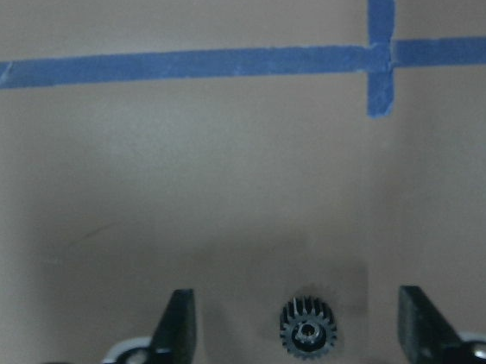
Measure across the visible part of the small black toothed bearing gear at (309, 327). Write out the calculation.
Physical size ≈ 2.1 cm
Edge pixels: (281, 330), (335, 325)
Size in pixels = √((335 − 281)² + (330 − 325)²) = 54 px
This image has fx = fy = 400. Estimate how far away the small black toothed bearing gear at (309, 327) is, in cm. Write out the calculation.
Distance from the camera = focal length × physical size ÷ size in pixels = 400 × 2.1 ÷ 54 = 15.6 cm
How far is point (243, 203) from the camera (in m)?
0.15
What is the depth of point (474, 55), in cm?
14.6
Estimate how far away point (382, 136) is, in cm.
15.0
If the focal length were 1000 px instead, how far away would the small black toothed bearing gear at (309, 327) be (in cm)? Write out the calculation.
Distance from the camera = focal length × physical size ÷ size in pixels = 1000 × 2.1 ÷ 54 = 38.9 cm
